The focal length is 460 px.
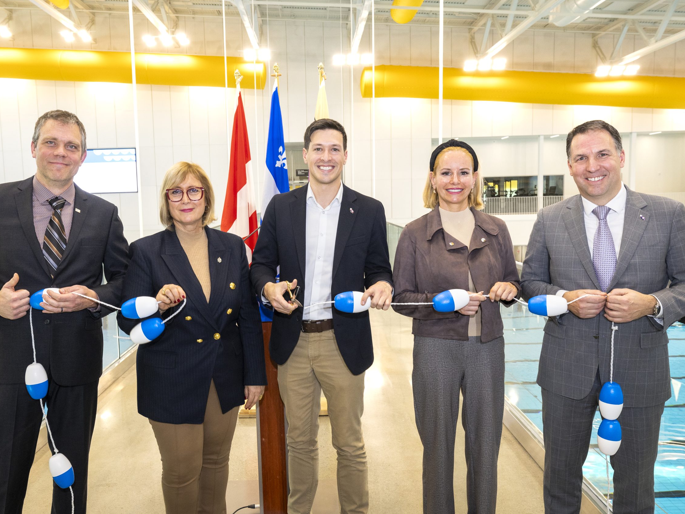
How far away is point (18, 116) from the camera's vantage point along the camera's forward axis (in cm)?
1040

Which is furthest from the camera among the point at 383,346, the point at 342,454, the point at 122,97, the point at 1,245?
the point at 122,97

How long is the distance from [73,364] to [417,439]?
2.46 meters

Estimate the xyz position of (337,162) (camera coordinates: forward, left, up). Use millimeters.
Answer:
(2077, 23, 430)

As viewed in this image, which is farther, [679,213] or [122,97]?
[122,97]

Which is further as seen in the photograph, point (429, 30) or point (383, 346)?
point (429, 30)

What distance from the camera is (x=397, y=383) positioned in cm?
446

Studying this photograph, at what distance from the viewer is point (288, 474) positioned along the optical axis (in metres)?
2.32

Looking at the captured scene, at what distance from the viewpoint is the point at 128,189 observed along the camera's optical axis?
1037cm

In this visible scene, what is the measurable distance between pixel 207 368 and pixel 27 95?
11648 mm

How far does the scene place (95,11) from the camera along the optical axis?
407 inches

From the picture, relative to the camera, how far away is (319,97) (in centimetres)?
495

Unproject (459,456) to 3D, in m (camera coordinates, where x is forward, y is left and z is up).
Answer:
(3.12, -0.79, -1.34)

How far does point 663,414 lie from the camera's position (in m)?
2.49

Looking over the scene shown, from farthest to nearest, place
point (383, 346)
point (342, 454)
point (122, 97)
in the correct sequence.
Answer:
1. point (122, 97)
2. point (383, 346)
3. point (342, 454)

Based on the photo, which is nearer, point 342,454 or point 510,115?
point 342,454

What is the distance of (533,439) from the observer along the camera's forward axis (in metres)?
3.10

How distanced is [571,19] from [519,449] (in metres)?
8.26

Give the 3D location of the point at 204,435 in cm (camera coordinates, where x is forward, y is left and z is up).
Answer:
(191, 58, -75)

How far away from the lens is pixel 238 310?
1.95m

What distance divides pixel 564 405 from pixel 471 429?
1.24ft

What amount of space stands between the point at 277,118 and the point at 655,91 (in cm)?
1147

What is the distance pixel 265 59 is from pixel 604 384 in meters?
10.7
